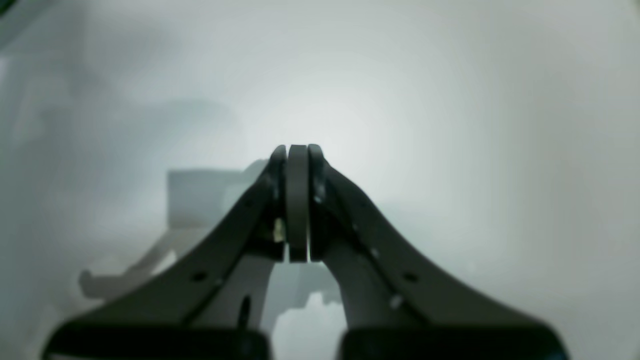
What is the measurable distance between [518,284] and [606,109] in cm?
12.8

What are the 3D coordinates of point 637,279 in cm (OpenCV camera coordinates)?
(23.4, 7.3, 19.7)

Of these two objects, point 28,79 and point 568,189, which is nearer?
point 28,79

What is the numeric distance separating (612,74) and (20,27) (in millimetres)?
335

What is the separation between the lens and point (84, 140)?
0.447 feet

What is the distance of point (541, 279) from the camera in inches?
7.29

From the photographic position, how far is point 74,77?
0.133 m

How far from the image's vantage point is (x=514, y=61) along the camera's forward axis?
0.535 ft

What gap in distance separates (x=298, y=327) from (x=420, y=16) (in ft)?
0.629

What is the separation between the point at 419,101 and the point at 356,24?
0.180ft

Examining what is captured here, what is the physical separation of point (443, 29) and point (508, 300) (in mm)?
178

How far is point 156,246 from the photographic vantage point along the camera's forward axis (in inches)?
5.75

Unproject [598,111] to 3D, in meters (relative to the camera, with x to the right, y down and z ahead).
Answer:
(0.181, -0.045, 0.176)

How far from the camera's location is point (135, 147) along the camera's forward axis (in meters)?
0.140

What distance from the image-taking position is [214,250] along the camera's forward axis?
0.064 metres

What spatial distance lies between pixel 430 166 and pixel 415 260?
0.376 ft

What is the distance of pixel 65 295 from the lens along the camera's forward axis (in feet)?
0.468

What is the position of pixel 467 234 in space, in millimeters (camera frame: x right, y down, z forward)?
(93, 34, 173)

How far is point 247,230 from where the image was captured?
0.232 feet
